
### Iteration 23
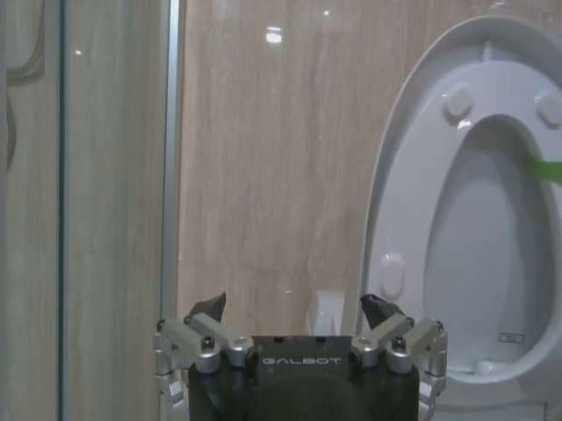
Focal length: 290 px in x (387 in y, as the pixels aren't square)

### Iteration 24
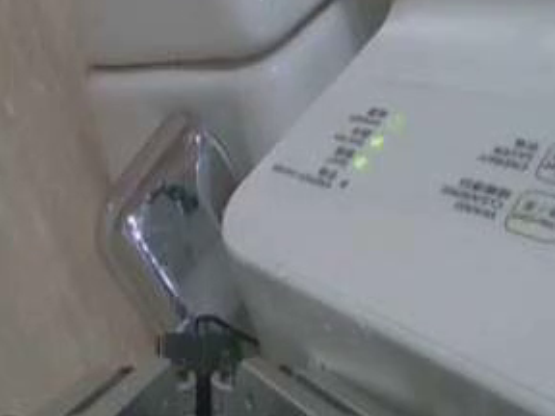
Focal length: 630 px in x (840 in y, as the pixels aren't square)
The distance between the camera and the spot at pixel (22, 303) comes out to 37.6 cm.
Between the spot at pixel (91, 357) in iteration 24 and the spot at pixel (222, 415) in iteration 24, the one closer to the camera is the spot at pixel (222, 415) in iteration 24.
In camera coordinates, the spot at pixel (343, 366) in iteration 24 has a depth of 16.0 cm.
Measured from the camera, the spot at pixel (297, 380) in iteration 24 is 15.7 cm away.
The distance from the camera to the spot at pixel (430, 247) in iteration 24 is 15.4 cm.
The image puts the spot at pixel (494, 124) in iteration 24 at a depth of 17.6 cm.
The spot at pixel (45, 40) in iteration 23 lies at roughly 70.2 cm from the camera.
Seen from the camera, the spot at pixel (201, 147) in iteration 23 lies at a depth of 73.1 cm.
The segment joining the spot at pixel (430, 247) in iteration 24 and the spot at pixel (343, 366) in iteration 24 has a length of 3.0 cm.
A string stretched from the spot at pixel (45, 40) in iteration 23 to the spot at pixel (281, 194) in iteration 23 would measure 64.7 cm.
